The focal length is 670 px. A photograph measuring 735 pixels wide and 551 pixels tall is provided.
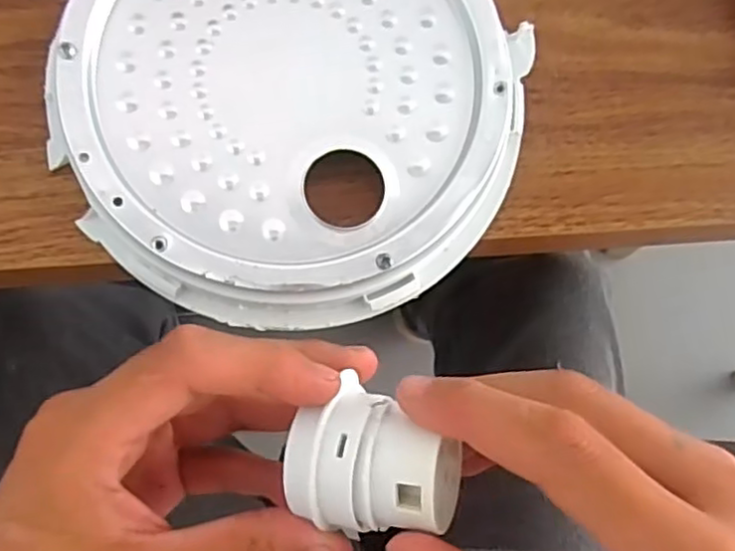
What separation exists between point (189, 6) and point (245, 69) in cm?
3.6

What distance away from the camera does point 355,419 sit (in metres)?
0.175

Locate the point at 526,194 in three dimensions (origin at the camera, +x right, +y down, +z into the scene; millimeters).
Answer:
(69, -34, 306)

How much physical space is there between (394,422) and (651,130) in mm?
216

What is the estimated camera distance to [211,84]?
28.7 centimetres

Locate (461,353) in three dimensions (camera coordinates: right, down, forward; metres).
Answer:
(0.073, 0.063, 0.534)

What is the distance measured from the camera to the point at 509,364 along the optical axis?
49.6cm

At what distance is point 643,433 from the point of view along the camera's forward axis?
16.8 cm

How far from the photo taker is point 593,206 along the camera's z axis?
1.012ft

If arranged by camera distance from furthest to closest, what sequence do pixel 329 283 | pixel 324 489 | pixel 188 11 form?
pixel 188 11
pixel 329 283
pixel 324 489

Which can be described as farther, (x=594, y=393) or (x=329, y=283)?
(x=329, y=283)

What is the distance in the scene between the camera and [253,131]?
284 mm

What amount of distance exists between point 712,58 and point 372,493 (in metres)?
0.275

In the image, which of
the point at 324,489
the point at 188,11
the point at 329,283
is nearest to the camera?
the point at 324,489

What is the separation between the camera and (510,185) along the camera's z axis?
0.304 meters

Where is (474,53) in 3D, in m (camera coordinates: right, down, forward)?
(0.044, -0.093, 0.298)

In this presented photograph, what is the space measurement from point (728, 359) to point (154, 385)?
1.158 metres

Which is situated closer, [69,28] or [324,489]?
[324,489]

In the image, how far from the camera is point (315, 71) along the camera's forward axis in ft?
0.966

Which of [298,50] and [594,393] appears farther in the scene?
[298,50]

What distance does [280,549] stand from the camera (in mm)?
177

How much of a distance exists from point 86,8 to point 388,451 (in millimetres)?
224

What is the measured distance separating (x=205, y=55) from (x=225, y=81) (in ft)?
0.046
